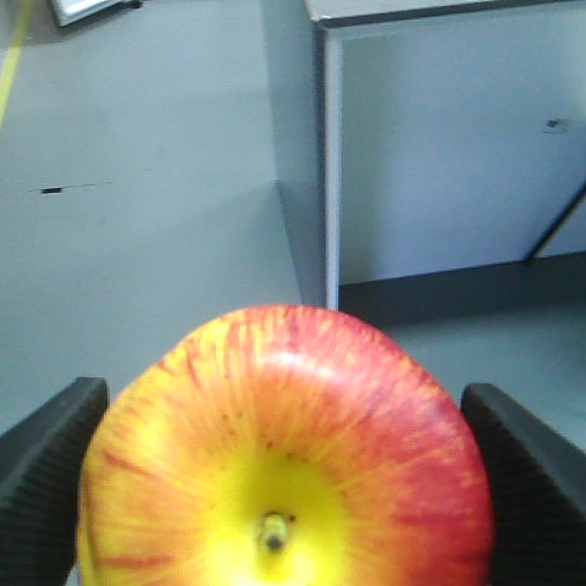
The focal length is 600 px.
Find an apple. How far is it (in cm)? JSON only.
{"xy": [283, 453], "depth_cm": 9.7}
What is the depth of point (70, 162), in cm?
205.0
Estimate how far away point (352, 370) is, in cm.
10.2
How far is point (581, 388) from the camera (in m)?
1.44
